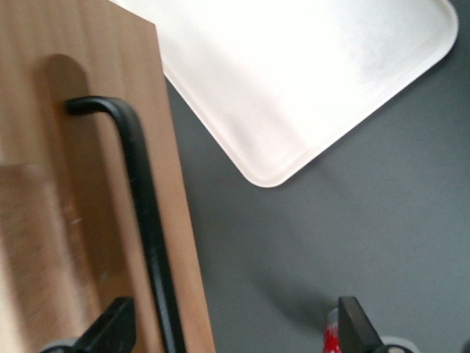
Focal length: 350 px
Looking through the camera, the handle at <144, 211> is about 159 mm away.
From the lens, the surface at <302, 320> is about 427 mm away.
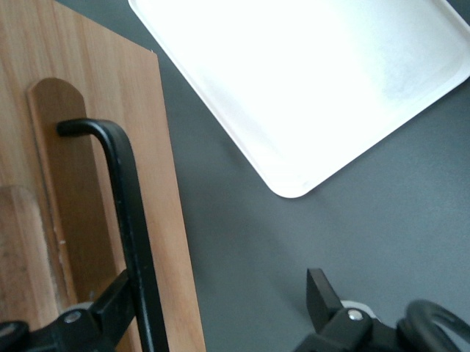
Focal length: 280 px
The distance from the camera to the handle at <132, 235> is 125 mm.
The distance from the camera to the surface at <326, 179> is 353 mm.
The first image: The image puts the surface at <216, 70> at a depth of 402 mm.
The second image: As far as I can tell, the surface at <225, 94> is 373 mm from the camera.
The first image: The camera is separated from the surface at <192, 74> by 413 mm.
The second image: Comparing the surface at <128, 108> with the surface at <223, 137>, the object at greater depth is the surface at <223, 137>.
